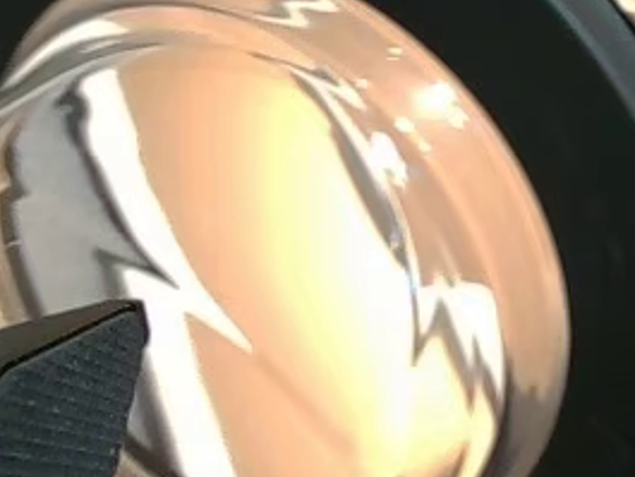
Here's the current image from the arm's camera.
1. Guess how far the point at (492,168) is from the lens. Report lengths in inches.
That's 13.3in.
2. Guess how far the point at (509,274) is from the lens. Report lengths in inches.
That's 13.7in.
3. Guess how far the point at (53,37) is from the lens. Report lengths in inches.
That's 15.6in.
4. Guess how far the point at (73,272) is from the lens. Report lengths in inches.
That's 16.6in.
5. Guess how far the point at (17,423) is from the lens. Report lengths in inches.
That's 3.3in.
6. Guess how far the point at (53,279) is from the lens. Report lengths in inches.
That's 16.7in.
